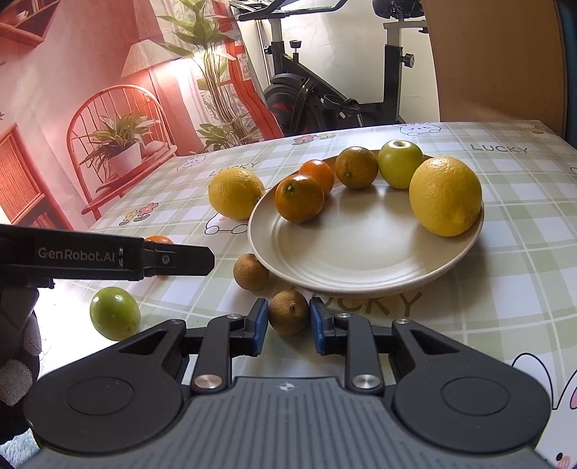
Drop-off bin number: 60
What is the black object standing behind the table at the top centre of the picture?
It is an exercise bike.

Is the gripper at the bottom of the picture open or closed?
Closed around a small brown fruit

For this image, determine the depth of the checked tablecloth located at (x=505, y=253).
~14.8 centimeters

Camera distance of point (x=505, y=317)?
~11.5 centimeters

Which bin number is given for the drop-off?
The drop-off bin number is 60.

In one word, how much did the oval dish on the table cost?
Unknown

